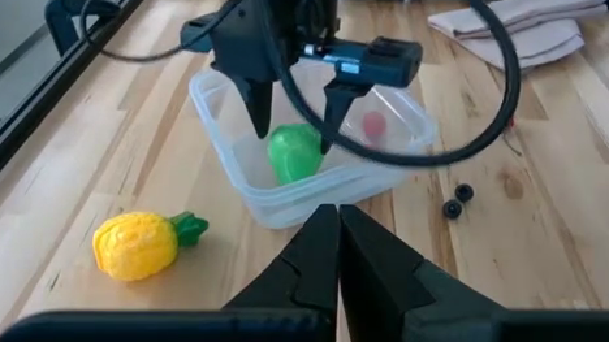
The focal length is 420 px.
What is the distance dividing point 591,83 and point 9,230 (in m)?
0.62

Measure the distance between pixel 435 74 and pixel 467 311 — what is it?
48.8 centimetres

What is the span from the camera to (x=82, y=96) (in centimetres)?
47.1

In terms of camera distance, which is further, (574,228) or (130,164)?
(130,164)

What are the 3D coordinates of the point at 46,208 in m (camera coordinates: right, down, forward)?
(-0.220, 0.032, 0.359)

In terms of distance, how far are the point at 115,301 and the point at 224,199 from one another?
0.375 feet

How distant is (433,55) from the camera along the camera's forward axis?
53.7 cm

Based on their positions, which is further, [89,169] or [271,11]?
[89,169]

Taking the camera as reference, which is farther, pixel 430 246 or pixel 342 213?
pixel 430 246

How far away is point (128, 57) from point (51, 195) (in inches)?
8.70

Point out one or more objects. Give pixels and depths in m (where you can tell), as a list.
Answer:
- tupperware [217, 122]
- yellow pineapple [141, 245]: 0.293 m

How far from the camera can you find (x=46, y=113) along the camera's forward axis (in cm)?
44.8

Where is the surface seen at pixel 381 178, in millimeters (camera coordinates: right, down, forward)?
(61, 6, 332)

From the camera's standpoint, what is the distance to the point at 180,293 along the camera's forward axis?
1.004 ft

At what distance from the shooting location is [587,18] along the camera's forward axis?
61.2 cm

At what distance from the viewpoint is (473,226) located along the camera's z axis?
1.139 ft

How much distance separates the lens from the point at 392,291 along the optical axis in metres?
0.06

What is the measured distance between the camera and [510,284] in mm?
312
